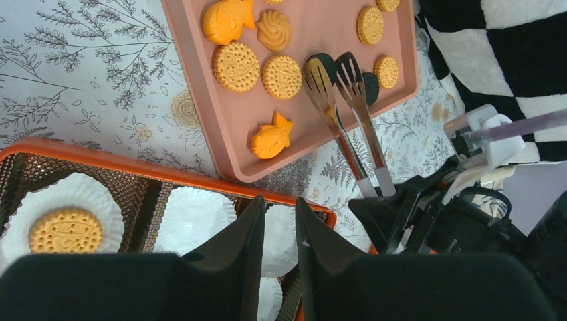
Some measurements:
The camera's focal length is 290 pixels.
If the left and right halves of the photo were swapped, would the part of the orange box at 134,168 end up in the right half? yes
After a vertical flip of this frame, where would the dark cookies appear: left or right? right
